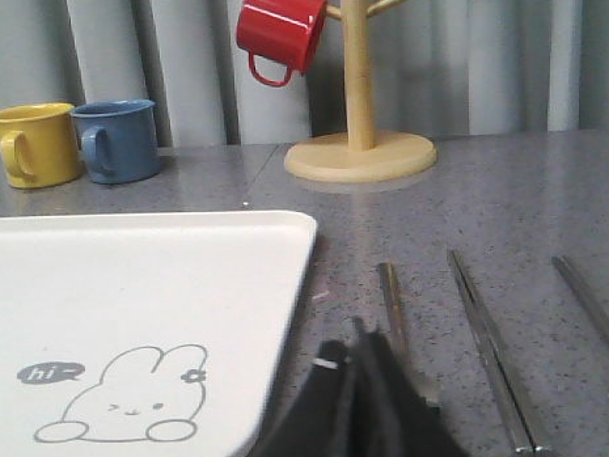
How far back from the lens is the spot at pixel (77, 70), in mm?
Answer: 749 millimetres.
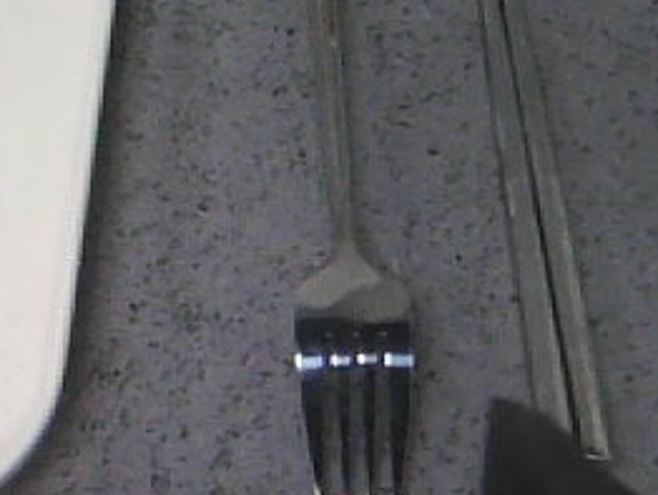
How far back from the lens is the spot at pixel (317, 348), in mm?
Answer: 262 millimetres.
